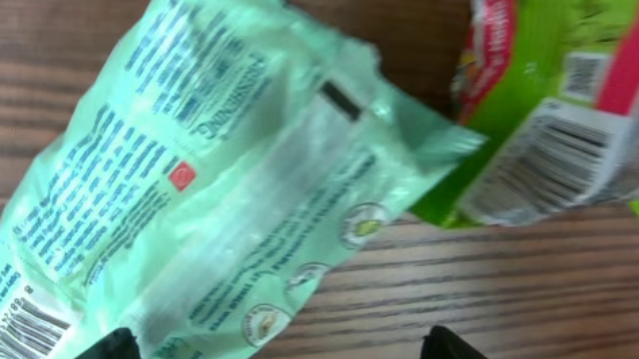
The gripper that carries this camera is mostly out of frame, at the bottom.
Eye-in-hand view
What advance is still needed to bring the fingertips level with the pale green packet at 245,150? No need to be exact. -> around 2 centimetres
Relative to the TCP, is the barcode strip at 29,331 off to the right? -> no
